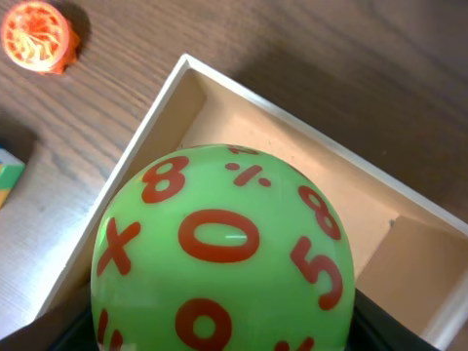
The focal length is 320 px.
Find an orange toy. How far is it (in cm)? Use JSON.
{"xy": [39, 37], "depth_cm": 24.2}
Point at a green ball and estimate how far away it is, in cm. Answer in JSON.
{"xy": [222, 269], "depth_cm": 5.9}
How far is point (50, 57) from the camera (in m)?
0.242
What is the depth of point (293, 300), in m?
0.059
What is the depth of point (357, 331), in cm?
6.4
